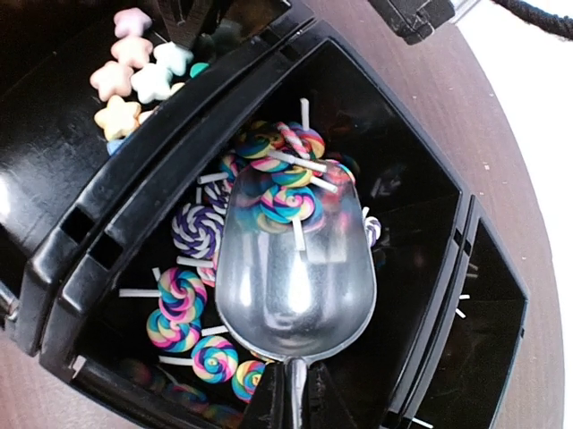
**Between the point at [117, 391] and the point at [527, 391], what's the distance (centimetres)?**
45.5 centimetres

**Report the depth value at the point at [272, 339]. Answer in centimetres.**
9.6 centimetres

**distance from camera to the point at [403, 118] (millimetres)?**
136 millimetres

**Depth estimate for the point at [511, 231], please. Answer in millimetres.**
337 millimetres

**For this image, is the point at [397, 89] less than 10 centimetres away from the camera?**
no

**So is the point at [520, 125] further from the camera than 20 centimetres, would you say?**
yes

